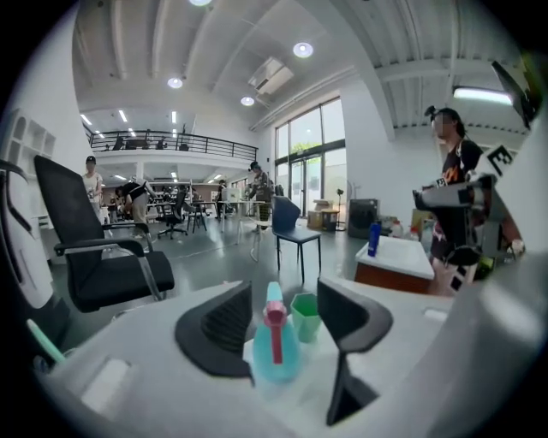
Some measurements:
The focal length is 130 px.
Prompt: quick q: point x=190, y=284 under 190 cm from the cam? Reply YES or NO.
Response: YES

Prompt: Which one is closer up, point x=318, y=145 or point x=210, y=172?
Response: Point x=318, y=145

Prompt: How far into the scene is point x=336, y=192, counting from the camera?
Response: 372 cm

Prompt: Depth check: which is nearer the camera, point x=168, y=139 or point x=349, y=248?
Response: Point x=349, y=248

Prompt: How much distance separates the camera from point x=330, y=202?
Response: 361 cm

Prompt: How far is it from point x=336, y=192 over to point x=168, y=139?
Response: 652 cm

